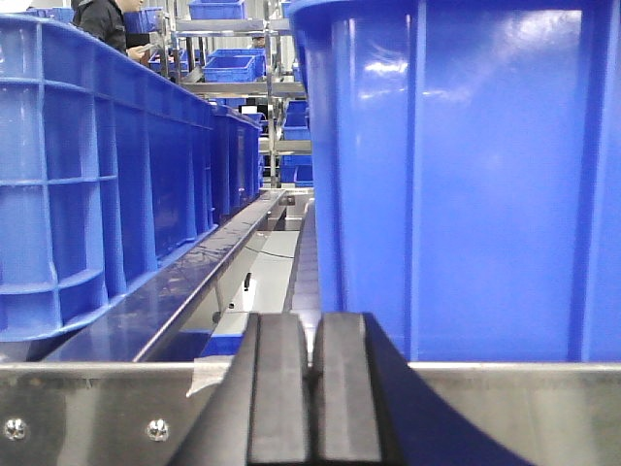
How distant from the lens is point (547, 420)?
0.196 m

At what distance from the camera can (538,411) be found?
19.5 cm

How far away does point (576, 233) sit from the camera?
0.653ft

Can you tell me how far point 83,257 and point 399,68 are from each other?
20.0 centimetres

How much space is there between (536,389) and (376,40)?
0.154m

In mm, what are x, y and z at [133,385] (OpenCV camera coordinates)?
(-73, 70, 204)

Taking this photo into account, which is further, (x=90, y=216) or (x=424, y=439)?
(x=90, y=216)

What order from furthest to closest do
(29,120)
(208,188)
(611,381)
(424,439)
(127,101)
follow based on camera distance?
(208,188) → (127,101) → (29,120) → (611,381) → (424,439)

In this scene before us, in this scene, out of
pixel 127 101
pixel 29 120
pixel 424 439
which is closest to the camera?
pixel 424 439

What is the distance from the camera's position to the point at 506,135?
193mm

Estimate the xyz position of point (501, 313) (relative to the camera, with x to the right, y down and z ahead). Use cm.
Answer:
(8.4, 4.0, 20.8)

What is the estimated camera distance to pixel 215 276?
0.386 meters

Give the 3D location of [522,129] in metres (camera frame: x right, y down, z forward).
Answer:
(0.086, -0.036, 0.192)

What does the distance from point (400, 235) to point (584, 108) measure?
0.287 feet

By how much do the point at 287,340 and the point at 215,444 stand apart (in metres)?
0.027

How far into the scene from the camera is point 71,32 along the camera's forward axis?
25.3cm

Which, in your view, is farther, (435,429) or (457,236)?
(457,236)

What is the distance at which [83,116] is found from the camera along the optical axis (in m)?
0.268

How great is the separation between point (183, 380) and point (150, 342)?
2.32 inches

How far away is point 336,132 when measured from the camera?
0.210 metres

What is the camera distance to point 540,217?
199 millimetres

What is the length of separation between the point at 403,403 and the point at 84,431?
174 mm
